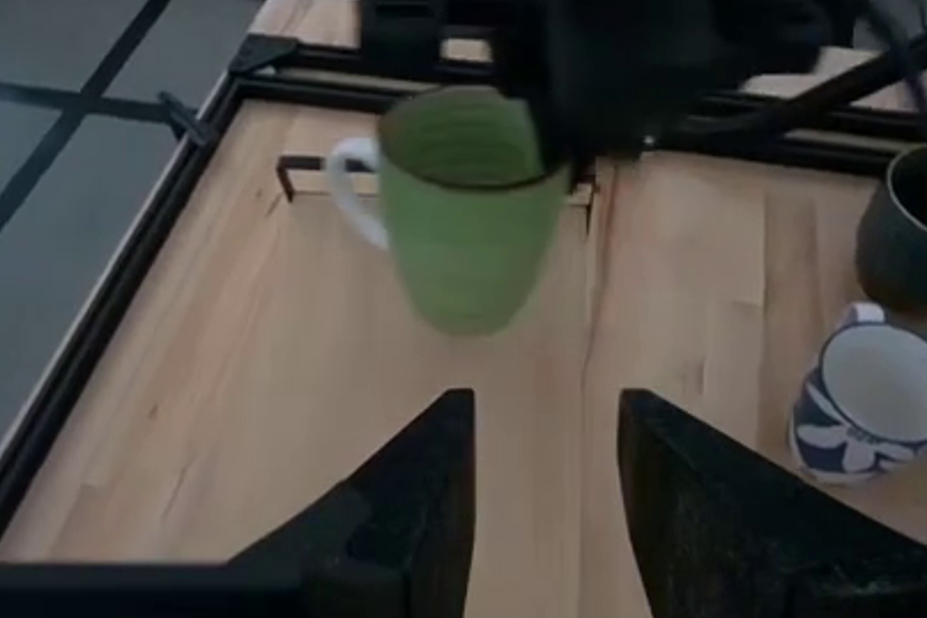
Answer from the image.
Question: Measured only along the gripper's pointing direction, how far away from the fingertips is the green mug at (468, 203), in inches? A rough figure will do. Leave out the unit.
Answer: 8

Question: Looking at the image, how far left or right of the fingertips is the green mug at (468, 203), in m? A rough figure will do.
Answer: left 0.02

